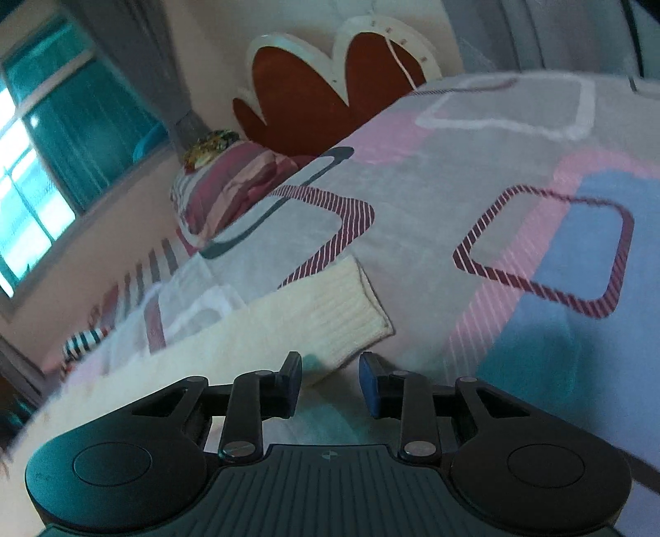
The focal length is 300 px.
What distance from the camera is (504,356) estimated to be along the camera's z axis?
0.130 m

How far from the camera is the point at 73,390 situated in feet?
1.000

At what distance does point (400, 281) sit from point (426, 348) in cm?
5.7

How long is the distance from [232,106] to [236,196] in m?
0.840

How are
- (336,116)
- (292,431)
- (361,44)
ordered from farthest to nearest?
1. (336,116)
2. (361,44)
3. (292,431)

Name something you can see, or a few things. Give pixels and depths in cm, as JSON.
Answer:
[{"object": "ribbed sleeve cuff", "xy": [351, 313], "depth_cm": 19.7}]

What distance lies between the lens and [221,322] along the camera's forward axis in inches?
10.13

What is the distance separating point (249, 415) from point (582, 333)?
0.153 metres

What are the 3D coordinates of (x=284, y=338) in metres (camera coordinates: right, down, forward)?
(-0.030, 0.036, 0.209)

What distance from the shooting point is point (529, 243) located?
0.552 ft

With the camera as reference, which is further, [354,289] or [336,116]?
[336,116]

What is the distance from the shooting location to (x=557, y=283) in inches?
5.48

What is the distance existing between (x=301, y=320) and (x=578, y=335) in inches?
6.87

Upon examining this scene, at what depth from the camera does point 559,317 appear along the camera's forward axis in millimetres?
127

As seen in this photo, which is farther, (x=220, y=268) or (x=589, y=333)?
(x=220, y=268)

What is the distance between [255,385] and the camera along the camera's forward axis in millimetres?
86

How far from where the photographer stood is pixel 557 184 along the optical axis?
0.187 m

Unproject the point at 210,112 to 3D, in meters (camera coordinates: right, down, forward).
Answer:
(-0.699, -1.034, 1.544)
